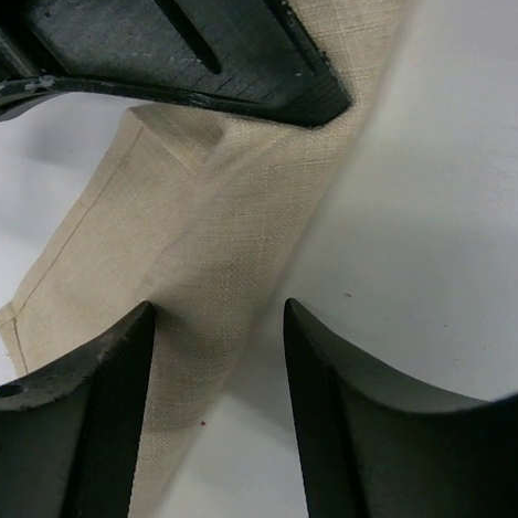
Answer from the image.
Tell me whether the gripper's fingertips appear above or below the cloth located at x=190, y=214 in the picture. Below.
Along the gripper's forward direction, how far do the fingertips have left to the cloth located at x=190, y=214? 3.8 cm.
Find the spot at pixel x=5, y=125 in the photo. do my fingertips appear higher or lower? Lower.
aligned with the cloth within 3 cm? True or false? True.
